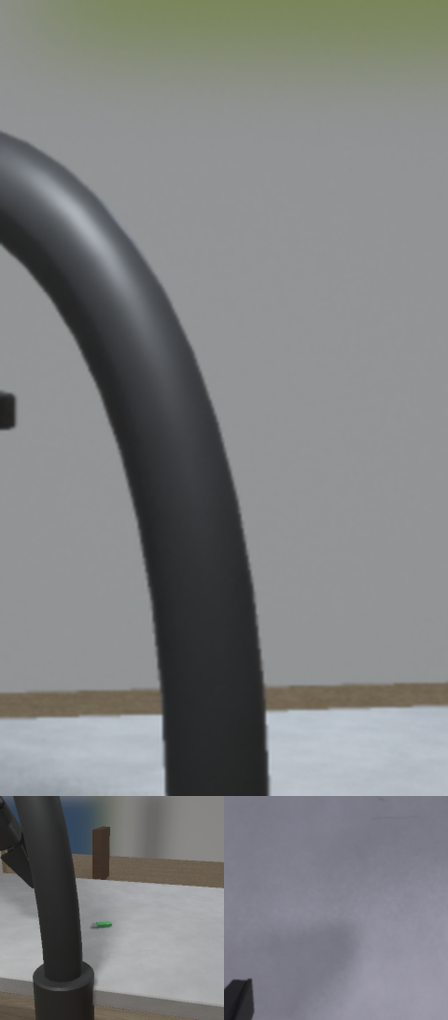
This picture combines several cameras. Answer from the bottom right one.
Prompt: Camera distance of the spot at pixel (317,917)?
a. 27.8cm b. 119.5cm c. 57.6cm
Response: a

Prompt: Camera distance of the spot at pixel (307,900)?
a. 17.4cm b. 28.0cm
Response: b

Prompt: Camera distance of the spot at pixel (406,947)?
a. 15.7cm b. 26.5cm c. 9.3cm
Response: b

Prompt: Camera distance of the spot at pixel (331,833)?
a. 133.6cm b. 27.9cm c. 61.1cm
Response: b

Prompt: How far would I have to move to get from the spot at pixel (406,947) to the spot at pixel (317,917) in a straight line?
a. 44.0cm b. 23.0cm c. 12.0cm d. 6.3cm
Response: d

